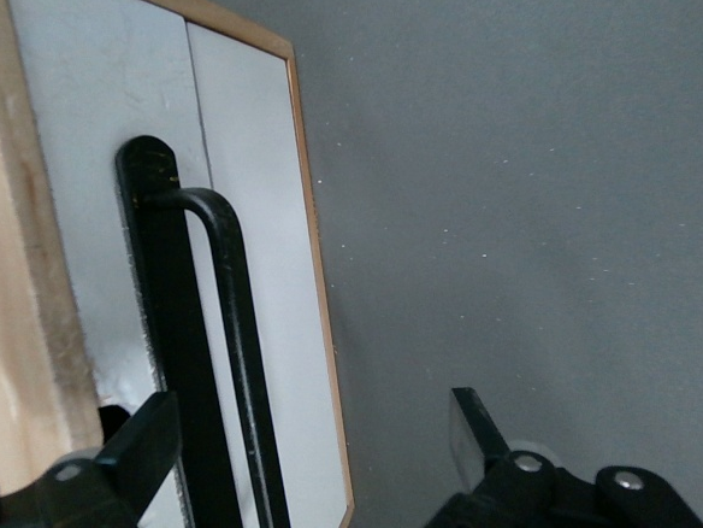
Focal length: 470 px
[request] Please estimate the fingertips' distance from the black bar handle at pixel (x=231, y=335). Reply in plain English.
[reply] Close to 4.2 cm.
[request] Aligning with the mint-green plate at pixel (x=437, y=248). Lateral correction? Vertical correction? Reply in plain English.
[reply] I don't see a mint-green plate.
